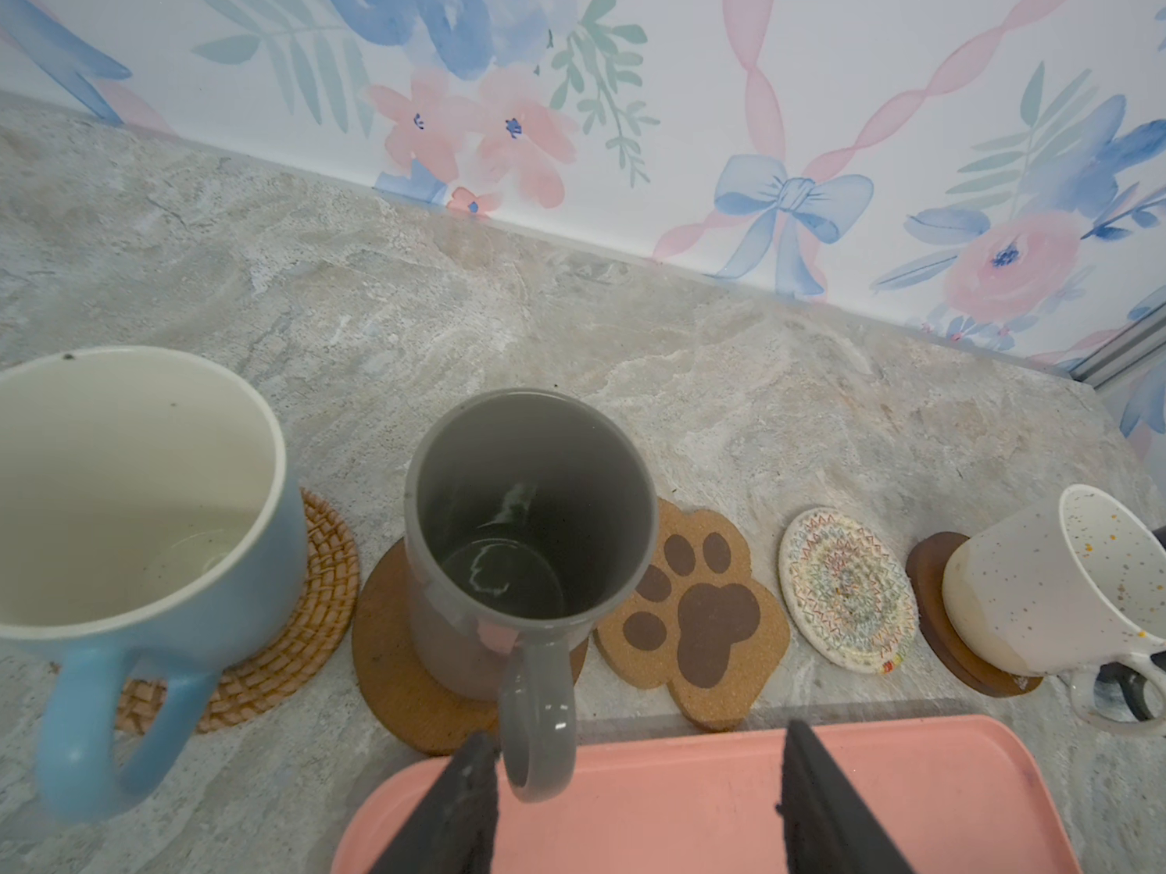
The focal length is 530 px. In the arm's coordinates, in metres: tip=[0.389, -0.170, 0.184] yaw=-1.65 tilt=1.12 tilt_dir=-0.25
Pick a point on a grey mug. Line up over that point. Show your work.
Grey mug: pixel (526, 544)
Where the gripper would land: (539, 802)
Error right in the image ~ -0.003 m
Error up in the image ~ 0.110 m
Image right, in the arm's axes = (cos(yaw), sin(yaw)) = (cos(-1.65), sin(-1.65)) = (-0.079, -0.997)
Image up, in the arm's axes = (-sin(yaw), cos(yaw)) = (0.997, -0.079)
Move = error right * image right + error up * image up = -0.003 * (-0.079, -0.997) + 0.110 * (0.997, -0.079) = (0.110, -0.006) m
Goal = tip + move = (0.389, -0.170) + (0.110, -0.006) = (0.499, -0.176) m
Length of the move = sqrt(0.110**2 + (-0.006)**2) = 0.110 m
Lined up to begin with (within 0.02 m)? 0.110 >= 0.02, so no
